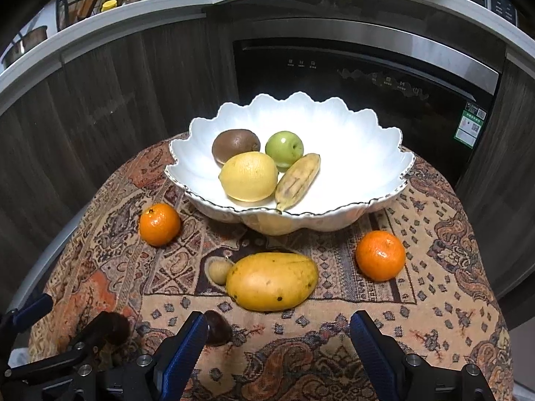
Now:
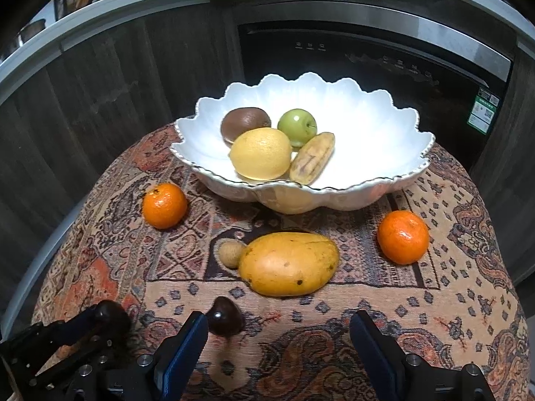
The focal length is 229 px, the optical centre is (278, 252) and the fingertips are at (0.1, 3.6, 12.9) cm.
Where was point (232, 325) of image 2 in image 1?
[220, 336]
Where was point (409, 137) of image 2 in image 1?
[391, 157]
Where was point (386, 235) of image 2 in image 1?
[363, 255]
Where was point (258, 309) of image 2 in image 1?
[243, 321]
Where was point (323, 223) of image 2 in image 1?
[305, 242]
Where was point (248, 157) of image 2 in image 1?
[236, 180]
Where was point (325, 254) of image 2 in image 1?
[304, 272]
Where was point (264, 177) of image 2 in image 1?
[252, 199]
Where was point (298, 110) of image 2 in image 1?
[285, 132]
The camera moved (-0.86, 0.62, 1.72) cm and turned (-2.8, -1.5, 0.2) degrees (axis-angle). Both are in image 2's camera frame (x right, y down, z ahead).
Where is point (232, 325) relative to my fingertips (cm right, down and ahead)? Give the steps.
Match in image 1: (220, 336)
Lens distortion: small
Corrected for the turn = (220, 336) rotated by (2.8, 1.5, -0.2) degrees = (228, 323)
Parallax in x = 228 − 232 = -4 px, too small to triangulate
Estimated depth ≈ 14.8 cm
Right of the camera ≈ -3.1 cm
Down from the camera ≈ 5.0 cm
From the fingertips = (right, down, depth) − fingertips = (-3.1, 5.0, 14.8) − (0.1, 3.6, 12.9) = (-3.2, 1.4, 1.9) cm
Is that point where the fingertips would close? no
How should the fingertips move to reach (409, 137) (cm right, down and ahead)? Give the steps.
Match in image 1: (391, 157)
Lens distortion: too large to triangulate
Estimated depth ≈ 20.5 cm
Right of the camera ≈ 15.0 cm
Down from the camera ≈ -13.1 cm
From the fingertips = (right, down, depth) − fingertips = (15.0, -13.1, 20.5) − (0.1, 3.6, 12.9) = (14.9, -16.7, 7.6) cm
Is that point where the fingertips would close? no
